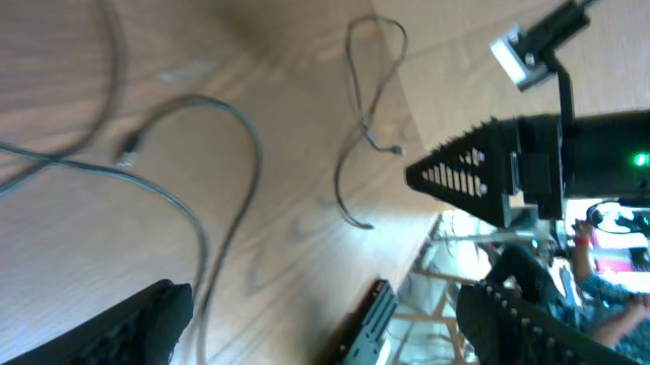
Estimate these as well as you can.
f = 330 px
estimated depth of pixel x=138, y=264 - 30.9 centimetres
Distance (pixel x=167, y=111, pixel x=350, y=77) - 36.4 centimetres
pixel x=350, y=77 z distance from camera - 61.7 centimetres
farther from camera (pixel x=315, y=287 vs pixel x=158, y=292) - pixel x=315, y=287
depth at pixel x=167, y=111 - 34.8 centimetres
